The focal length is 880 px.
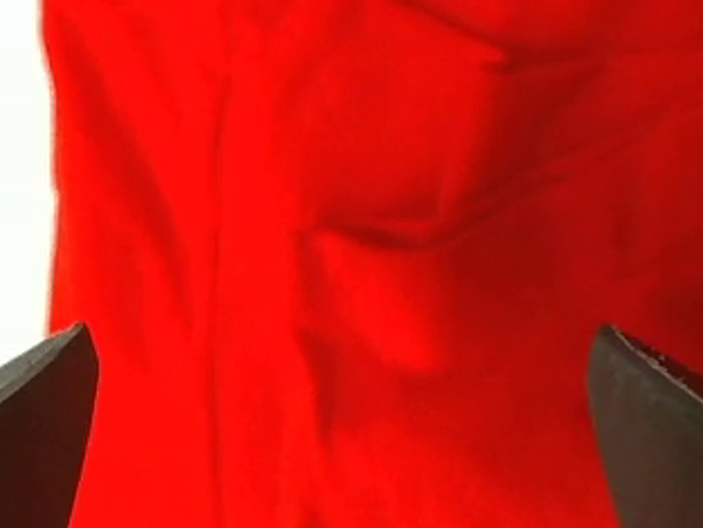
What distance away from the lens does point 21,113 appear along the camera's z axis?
29.1cm

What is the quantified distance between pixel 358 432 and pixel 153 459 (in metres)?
0.075

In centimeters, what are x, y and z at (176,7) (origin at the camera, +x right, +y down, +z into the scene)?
(-4.8, -7.0, 23.7)

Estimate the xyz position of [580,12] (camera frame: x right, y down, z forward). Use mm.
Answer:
(45, -50, 172)

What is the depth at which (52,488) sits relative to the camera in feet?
0.425

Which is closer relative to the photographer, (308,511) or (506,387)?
(506,387)

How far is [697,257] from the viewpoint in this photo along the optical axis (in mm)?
164

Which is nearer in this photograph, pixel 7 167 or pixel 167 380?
pixel 167 380

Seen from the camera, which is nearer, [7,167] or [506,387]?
[506,387]

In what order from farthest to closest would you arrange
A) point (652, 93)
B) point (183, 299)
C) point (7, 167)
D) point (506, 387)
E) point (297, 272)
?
1. point (7, 167)
2. point (183, 299)
3. point (297, 272)
4. point (506, 387)
5. point (652, 93)

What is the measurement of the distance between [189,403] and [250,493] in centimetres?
3.0

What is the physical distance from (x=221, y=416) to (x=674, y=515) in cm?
15.1

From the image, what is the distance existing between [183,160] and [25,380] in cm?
12.7

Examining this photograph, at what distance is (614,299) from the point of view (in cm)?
17.4

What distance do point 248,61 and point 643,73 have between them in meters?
0.103

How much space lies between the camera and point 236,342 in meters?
0.233

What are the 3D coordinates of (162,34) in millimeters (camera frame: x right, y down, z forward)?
(-52, -64, 241)

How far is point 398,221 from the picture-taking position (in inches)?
7.90

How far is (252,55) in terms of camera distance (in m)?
0.223

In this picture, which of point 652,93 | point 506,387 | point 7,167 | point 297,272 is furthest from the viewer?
point 7,167

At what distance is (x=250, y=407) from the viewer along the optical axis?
0.768 ft

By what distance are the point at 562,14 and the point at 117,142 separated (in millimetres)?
137

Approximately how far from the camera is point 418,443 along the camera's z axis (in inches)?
7.98
